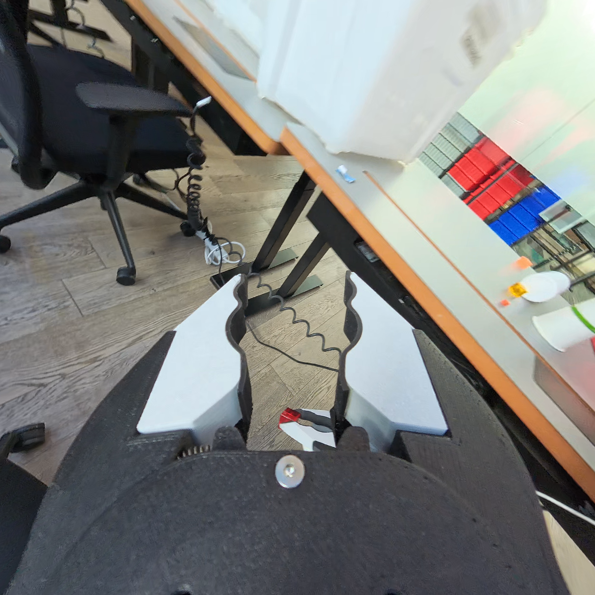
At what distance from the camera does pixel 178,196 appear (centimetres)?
Approximately 135.1 centimetres.
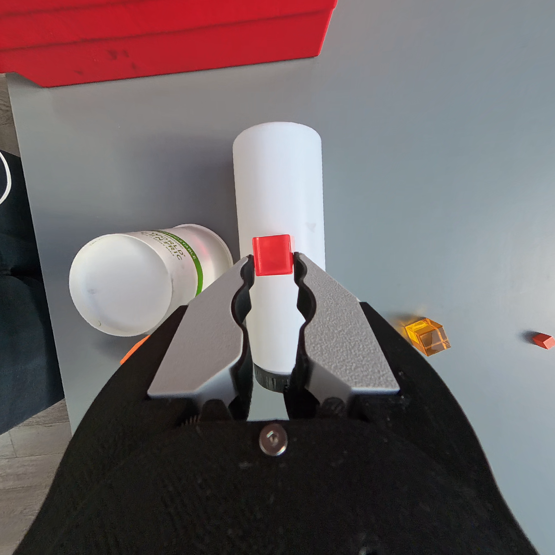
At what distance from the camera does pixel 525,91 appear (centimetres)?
Approximately 21.5 centimetres.
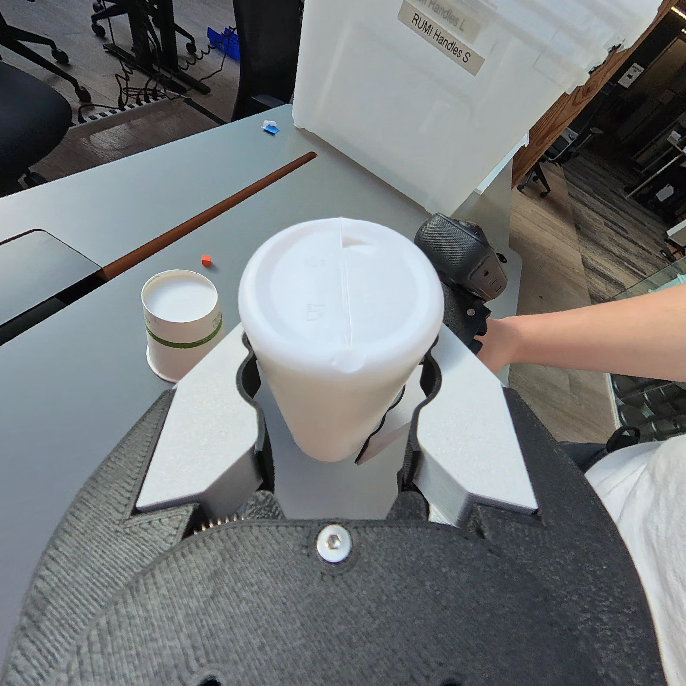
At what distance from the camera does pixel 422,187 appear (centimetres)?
Approximately 67.7 centimetres.
